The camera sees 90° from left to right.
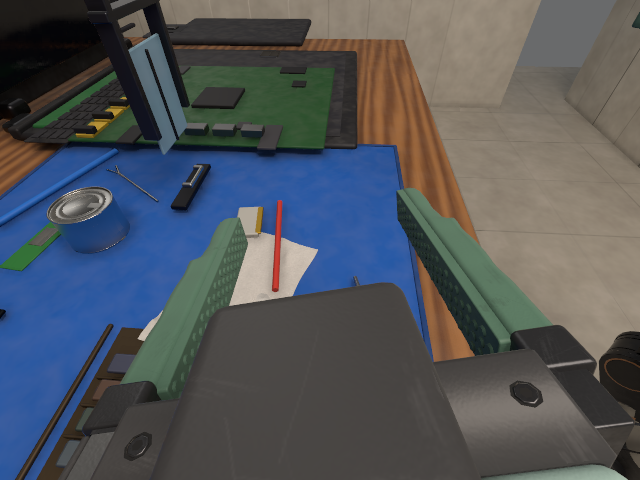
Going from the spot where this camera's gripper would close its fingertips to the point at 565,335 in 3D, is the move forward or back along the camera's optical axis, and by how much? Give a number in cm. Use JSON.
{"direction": "back", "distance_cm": 9.7}

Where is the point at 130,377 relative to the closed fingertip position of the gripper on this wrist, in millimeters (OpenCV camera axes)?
(-49, 47, -85)

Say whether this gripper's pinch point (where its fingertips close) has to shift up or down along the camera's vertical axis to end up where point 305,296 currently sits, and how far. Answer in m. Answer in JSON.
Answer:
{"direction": "down", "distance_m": 0.020}

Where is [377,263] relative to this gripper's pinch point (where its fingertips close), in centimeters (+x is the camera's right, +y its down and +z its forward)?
(10.8, 5.6, 43.3)

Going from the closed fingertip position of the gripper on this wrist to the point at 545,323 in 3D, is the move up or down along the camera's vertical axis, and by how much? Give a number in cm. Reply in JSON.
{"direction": "down", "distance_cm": 3.2}

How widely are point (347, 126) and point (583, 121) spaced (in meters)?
2.72

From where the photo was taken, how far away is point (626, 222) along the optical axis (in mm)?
1770

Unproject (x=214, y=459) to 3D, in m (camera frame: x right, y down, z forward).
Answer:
(-0.010, 0.021, 0.031)

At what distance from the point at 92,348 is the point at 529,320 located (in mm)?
591

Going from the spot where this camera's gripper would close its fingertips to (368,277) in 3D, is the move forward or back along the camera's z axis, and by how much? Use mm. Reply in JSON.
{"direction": "forward", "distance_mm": 411}

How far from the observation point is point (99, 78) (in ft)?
4.04

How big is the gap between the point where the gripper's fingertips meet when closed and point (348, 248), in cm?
46.5

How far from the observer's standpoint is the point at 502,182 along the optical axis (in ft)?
6.70

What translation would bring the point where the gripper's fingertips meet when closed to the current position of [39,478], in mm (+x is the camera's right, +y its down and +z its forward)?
(-330, 292, 209)

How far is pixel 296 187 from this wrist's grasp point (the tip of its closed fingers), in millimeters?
616

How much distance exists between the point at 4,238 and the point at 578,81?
12.438 feet

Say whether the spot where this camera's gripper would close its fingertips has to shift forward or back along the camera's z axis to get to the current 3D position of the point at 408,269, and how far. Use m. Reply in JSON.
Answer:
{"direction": "forward", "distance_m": 0.423}

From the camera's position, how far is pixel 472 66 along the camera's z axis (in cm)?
258.6

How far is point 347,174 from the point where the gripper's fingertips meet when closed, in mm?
660

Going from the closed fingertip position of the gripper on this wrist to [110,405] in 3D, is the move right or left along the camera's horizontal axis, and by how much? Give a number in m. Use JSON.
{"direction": "left", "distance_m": 0.048}
